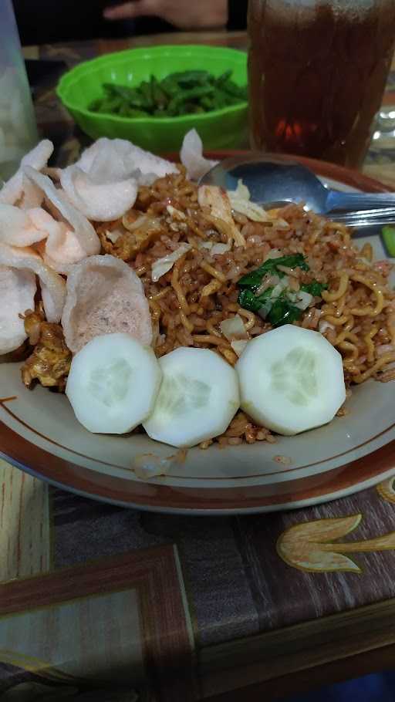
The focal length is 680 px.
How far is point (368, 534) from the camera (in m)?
0.268
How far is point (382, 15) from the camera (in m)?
0.379
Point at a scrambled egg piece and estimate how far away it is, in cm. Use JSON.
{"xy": [45, 352], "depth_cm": 30.8}
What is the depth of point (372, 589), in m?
0.250
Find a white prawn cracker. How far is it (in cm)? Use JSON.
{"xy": [111, 177], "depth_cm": 36.1}
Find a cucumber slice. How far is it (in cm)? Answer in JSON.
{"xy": [291, 379], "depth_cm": 28.9}
